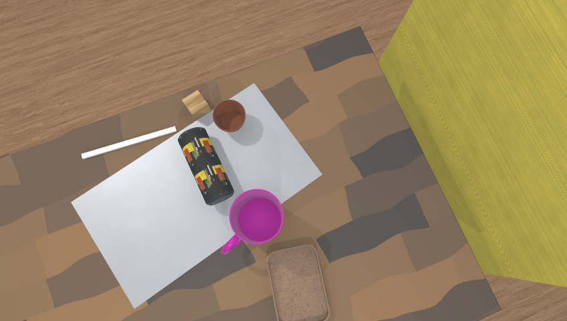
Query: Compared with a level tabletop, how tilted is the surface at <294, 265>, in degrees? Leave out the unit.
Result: 0
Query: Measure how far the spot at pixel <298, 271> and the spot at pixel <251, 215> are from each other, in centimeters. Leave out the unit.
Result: 12.7
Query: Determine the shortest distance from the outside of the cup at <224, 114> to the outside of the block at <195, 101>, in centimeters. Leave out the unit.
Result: 1.8
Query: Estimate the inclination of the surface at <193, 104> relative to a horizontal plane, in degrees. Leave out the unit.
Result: 0
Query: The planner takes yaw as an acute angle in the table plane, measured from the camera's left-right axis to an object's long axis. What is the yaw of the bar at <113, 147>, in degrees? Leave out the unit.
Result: 18
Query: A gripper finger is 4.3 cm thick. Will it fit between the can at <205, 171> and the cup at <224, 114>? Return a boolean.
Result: False
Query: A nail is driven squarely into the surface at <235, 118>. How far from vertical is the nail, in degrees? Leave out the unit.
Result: 0
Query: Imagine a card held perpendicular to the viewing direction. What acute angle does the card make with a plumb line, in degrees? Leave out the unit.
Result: 78
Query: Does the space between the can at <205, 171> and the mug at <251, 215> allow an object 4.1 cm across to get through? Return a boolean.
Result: False
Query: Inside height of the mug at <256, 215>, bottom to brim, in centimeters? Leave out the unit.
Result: 9.7
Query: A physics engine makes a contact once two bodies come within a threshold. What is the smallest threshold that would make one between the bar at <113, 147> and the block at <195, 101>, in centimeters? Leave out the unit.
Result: 3.8
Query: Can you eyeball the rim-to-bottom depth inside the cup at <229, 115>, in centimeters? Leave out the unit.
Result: 3.6
